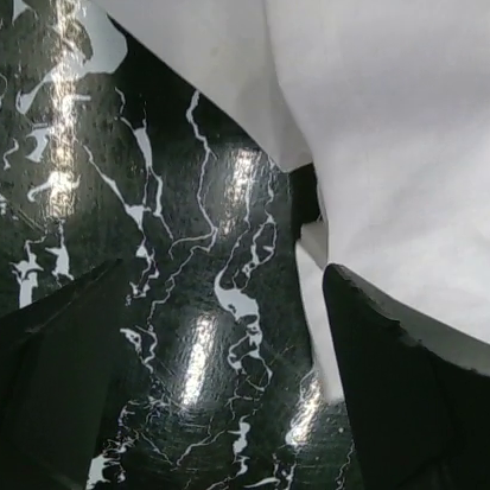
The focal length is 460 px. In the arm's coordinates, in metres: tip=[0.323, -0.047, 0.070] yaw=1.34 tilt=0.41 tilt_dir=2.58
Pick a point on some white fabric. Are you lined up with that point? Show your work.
White fabric: at (436, 55)
Spot straight below the gripper: (207, 196)
Offset right in the image: about 0.091 m
Offset up in the image: about 0.059 m
Image right, in the arm's axes = (cos(yaw), sin(yaw)) = (cos(1.34), sin(1.34)) = (0.229, 0.973)
Image up, in the arm's axes = (-sin(yaw), cos(yaw)) = (-0.973, 0.229)
Move = offset right * image right + offset up * image up = 0.091 * (0.229, 0.973) + 0.059 * (-0.973, 0.229) = (-0.037, 0.102) m
Target = tip + move = (0.323, -0.047) + (-0.037, 0.102) = (0.286, 0.055) m
Distance to move = sqrt((-0.037)^2 + 0.102^2) = 0.109 m
Lined up (within 0.02 m)? 0.109 >= 0.02, so no
